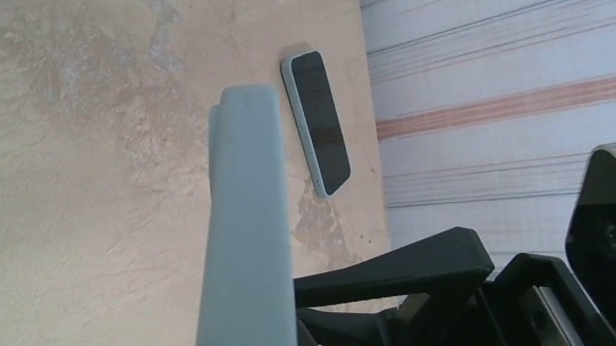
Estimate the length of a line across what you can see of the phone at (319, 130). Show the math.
Physical size ≈ 14.7 cm
Edges: (299, 55), (335, 191)
Size in pixels = √((335 - 299)² + (191 - 55)²) = 141 px
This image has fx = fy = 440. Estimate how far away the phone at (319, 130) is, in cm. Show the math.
Depth = focal length · physical size / size in pixels = 440 · 14.7 / 141 = 45.9 cm
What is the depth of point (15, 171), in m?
0.225
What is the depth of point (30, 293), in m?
0.224
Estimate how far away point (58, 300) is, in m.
0.235
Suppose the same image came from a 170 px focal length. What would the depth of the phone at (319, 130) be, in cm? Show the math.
Depth = focal length · physical size / size in pixels = 170 · 14.7 / 141 = 17.7 cm
